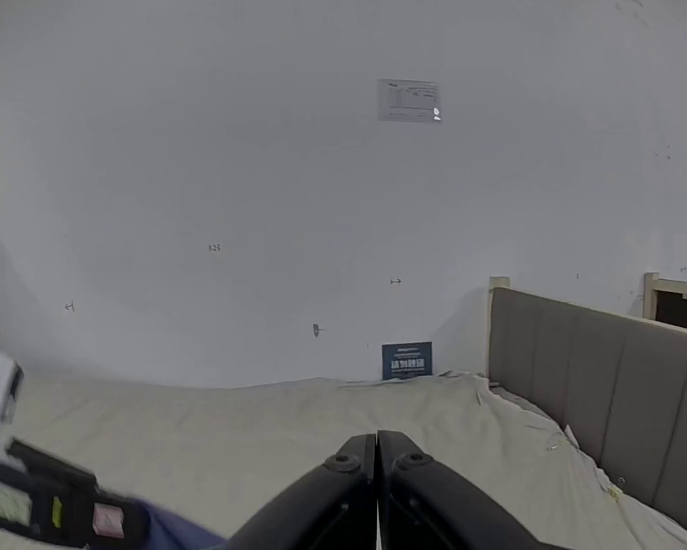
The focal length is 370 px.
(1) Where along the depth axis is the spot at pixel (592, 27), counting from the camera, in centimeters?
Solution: 119.7 centimeters.
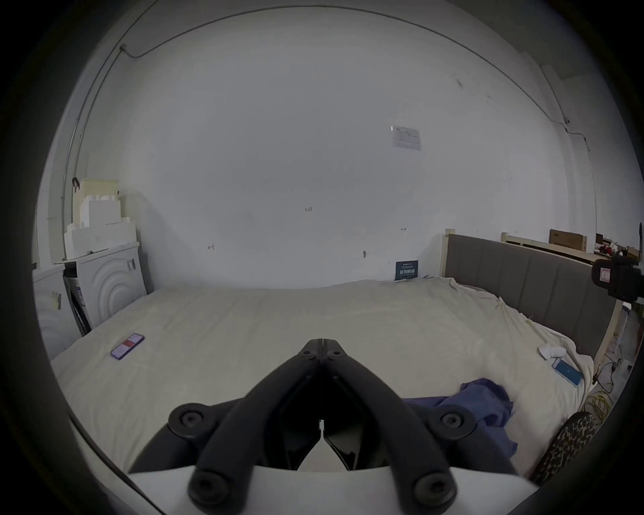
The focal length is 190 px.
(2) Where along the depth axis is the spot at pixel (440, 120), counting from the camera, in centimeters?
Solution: 103.1 centimeters.
